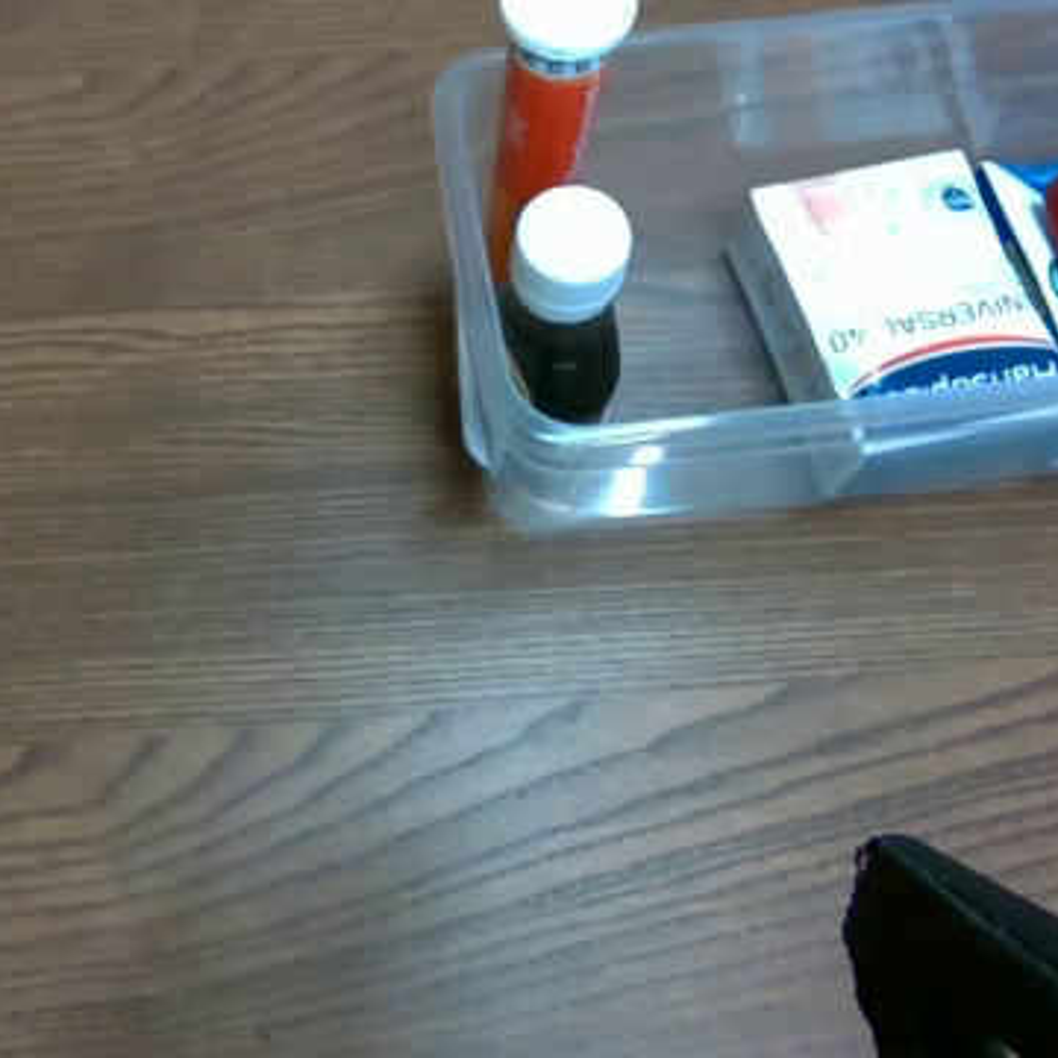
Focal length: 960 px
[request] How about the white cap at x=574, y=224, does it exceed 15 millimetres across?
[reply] Yes.
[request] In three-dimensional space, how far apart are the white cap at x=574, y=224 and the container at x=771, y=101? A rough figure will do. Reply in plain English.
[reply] Best guess: 120 millimetres.
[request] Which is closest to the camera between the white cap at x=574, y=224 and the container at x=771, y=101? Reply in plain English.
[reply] Should be the white cap.
